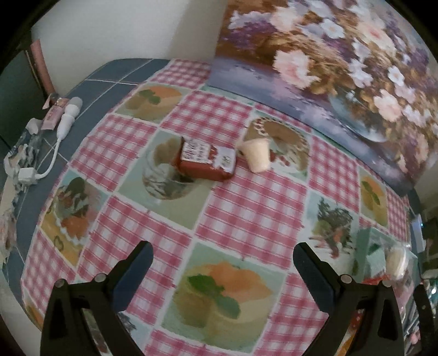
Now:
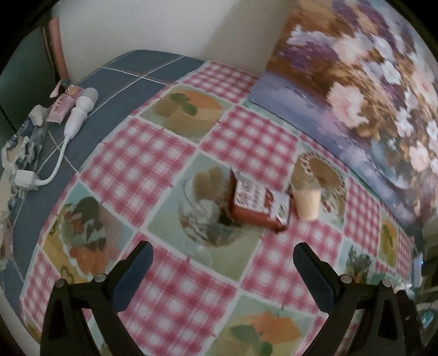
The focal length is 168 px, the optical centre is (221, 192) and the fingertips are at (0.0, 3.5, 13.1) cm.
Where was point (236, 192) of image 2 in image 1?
[183, 150]
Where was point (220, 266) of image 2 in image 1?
[175, 216]
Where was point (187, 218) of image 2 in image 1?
[148, 179]
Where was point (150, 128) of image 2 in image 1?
[123, 120]
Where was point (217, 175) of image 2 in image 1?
[173, 144]
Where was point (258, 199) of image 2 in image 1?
[202, 154]
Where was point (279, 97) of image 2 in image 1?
[230, 75]
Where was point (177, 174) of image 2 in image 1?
[142, 148]
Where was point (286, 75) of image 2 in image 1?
[232, 56]
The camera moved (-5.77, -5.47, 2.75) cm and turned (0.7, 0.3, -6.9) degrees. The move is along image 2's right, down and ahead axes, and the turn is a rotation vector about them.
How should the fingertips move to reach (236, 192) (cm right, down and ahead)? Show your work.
Match in image 1: (183, 150)
Lens distortion: small
Without the rotation = (183, 150) rotated by (-0.7, -0.3, 6.9) degrees = (187, 148)
Parallax in x = 187 − 236 = -49 px
Pixels from centre = 187 − 221 = -34 px
Depth = (focal length × move right − pixels from centre × move ahead) ÷ parallax = (168 × (-5.77) − (-34) × 2.75) ÷ (-49) = (-969.36 − (-93.5)) ÷ (-49) = -875.86 ÷ (-49) = 17.9 cm
Right of the camera = (x − centre x) × depth ÷ focal length = (236 − 221) × 17.9 ÷ 168 = 1.6 cm
Down from the camera = (y − centre y) × depth ÷ focal length = (192 − 192) × 17.9 ÷ 168 = 0.0 cm
From the fingertips = (right, down, depth) − fingertips = (1.6, 0.0, 17.9) − (0.0, 3.5, 13.1) = (1.6, -3.5, 4.8) cm
Between the fingers? no
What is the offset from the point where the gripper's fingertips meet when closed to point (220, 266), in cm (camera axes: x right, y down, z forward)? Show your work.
Match in image 1: (175, 216)
Lens distortion: too large to triangulate
Depth by eye ≈ 16.6 cm
Right of the camera ≈ -0.1 cm
Down from the camera ≈ 7.8 cm
From the fingertips = (right, down, depth) − fingertips = (-0.1, 7.8, 16.6) − (0.0, 3.5, 13.1) = (-0.1, 4.3, 3.5) cm
Between the fingers? no
